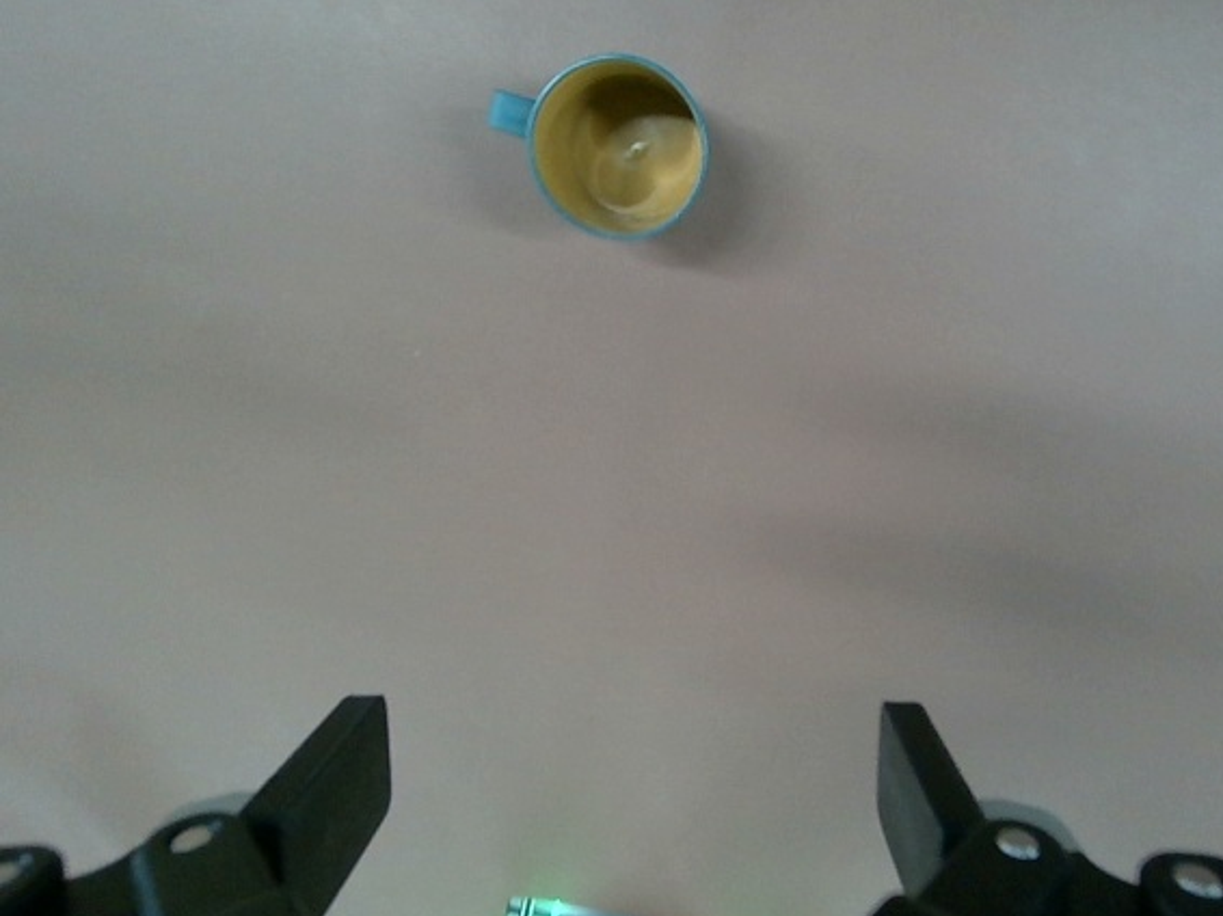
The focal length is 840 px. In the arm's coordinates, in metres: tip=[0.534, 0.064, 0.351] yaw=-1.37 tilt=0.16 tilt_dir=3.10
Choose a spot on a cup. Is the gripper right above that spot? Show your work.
Cup: at (612, 130)
Spot straight below the gripper: (694, 358)
Offset right in the image ≈ -0.044 m
Offset up in the image ≈ 0.130 m
Image right, in the arm's axes = (cos(yaw), sin(yaw)) = (cos(-1.37), sin(-1.37)) = (0.199, -0.980)
Image up, in the arm's axes = (-sin(yaw), cos(yaw)) = (0.980, 0.199)
Move = offset right × image right + offset up × image up = -0.044 × (0.199, -0.980) + 0.130 × (0.980, 0.199) = (0.119, 0.069) m
New position = tip + move = (0.534, 0.064) + (0.119, 0.069) = (0.653, 0.133) m
Length of the move = √(0.119² + 0.069²) = 0.138 m
Lined up (within 0.02 m)? 0.138 ≥ 0.02, so no
